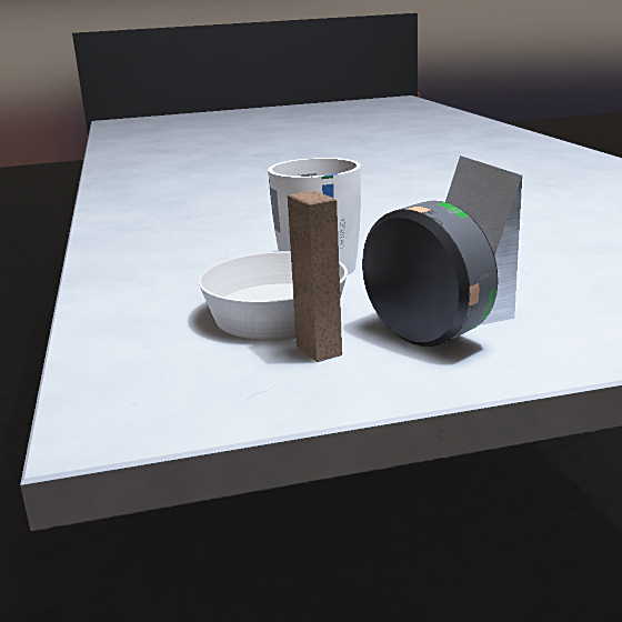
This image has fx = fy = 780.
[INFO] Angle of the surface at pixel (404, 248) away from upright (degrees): 0
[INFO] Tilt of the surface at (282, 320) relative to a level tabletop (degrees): 73
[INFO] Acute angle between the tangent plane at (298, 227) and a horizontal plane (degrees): 90
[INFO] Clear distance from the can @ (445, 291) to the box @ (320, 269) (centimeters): 3.2
